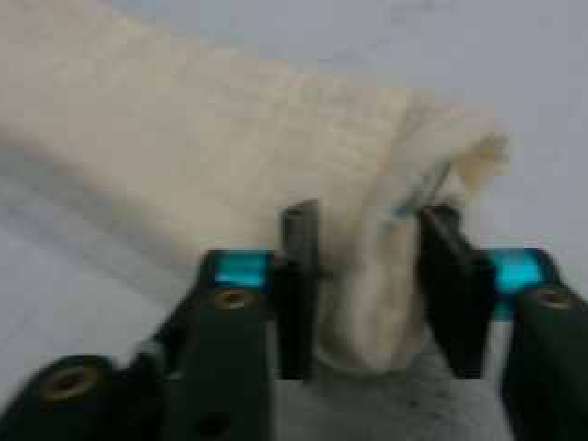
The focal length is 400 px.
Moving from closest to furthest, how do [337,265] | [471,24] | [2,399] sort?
[337,265]
[2,399]
[471,24]

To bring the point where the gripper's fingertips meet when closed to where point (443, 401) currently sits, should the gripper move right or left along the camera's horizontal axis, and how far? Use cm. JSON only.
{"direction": "right", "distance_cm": 1.7}

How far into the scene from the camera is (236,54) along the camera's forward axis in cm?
13.7

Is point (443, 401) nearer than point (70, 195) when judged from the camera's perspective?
Yes

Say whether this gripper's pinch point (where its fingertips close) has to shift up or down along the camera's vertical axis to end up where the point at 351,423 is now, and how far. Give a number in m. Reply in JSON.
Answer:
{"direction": "down", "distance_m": 0.039}

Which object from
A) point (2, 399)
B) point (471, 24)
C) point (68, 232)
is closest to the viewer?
point (2, 399)

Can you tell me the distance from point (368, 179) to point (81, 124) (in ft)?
0.313

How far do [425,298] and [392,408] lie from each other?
0.029m

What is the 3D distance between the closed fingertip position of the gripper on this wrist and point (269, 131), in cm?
4.2

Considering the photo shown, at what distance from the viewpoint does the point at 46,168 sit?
15.0 cm

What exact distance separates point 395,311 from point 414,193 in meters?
0.027

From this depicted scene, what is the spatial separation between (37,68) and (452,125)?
0.155m

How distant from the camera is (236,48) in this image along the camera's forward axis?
0.140 m

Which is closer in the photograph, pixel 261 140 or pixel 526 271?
pixel 526 271

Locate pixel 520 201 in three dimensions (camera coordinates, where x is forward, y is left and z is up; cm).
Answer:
(11.3, -6.7, 0.6)

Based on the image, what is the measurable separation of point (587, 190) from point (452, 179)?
0.051 meters

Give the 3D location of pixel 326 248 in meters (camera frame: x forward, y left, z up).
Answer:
(0.093, -0.008, -0.007)

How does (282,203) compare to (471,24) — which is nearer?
(282,203)

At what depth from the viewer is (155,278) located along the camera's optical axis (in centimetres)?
12.1

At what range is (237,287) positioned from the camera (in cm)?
7.0

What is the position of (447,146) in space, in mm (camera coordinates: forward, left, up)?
(92, -36, 18)

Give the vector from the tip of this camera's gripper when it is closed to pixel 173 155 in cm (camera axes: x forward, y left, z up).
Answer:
(0.7, 5.2, 2.7)

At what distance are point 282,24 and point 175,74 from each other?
0.209 feet

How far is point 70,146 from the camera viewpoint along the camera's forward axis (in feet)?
0.417

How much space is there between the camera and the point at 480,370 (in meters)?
0.072

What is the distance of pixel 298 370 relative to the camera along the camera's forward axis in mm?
74

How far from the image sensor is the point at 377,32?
164mm
